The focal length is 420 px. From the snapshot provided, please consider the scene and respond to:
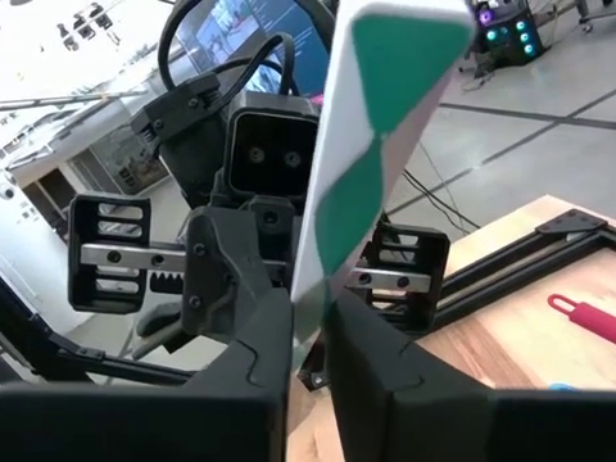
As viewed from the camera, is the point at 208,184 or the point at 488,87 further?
the point at 488,87

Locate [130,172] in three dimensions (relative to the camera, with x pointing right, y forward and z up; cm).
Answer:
(-216.0, 485.9, 70.9)

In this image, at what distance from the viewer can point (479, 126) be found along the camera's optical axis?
11.735 feet

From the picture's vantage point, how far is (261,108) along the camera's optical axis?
0.202 meters

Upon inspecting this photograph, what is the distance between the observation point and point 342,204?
0.234ft

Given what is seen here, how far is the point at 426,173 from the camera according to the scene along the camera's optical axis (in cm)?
326.6

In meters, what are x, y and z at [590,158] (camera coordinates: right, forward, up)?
(1.539, 2.409, 0.397)

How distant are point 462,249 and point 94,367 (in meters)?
0.596

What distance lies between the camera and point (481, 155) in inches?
121.53

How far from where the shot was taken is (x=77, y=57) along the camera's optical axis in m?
4.334

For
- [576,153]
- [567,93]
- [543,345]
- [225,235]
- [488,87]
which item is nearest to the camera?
[225,235]

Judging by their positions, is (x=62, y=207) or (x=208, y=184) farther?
(x=62, y=207)

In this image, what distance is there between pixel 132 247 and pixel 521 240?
59.1 centimetres

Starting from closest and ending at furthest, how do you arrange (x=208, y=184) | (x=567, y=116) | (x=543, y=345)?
(x=208, y=184) < (x=543, y=345) < (x=567, y=116)

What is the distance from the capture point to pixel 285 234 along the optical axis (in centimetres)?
20.6

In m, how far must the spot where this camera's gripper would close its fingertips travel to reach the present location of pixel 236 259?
0.064

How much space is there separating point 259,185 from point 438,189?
9.561 ft

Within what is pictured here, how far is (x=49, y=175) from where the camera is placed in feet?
14.171

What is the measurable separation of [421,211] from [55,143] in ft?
13.006

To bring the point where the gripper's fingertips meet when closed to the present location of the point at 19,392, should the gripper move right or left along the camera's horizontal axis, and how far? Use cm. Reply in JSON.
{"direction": "left", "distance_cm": 2.5}

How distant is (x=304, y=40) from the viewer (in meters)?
0.731

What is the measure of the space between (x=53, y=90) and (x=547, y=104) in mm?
4635

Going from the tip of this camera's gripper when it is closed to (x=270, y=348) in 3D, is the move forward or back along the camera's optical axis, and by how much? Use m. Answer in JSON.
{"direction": "back", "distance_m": 0.040}

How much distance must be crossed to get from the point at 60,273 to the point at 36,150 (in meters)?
1.430

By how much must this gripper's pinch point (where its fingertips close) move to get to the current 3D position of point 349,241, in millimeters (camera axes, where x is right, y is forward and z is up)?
(7, -32, 17)

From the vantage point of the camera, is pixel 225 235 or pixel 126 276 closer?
pixel 225 235

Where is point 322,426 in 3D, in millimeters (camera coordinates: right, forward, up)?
(18, 537, -252)
